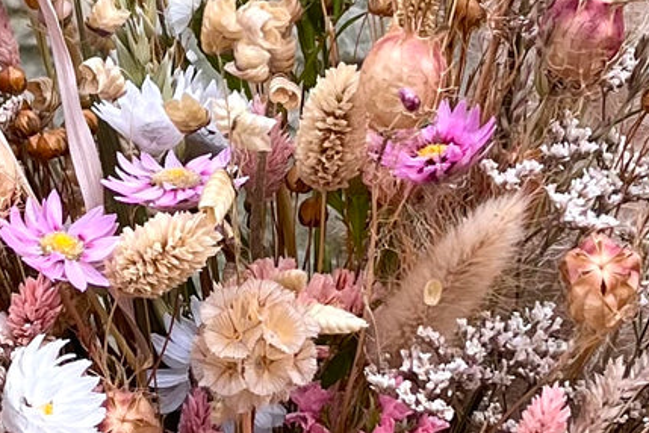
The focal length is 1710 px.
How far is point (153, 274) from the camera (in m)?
0.365
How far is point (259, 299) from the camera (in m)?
0.377
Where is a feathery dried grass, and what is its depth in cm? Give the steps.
Location: (454, 273)
Opposite edges: (377, 348), (527, 200)
Apparent size = sqrt((527 - 377)^2 + (348 - 200)^2) = 211 px
Physical size: about 4.8 cm
Depth = focal length * physical size / apparent size = 1710 * 4.8 / 211 = 38.9 cm
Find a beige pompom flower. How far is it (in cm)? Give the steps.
Location: (253, 345)
Opposite edges: (230, 415), (274, 282)
Apparent size = sqrt((274 - 230)^2 + (415 - 282)^2) = 140 px
Physical size: about 3.1 cm
Depth = focal length * physical size / apparent size = 1710 * 3.1 / 140 = 37.9 cm
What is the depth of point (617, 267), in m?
0.375
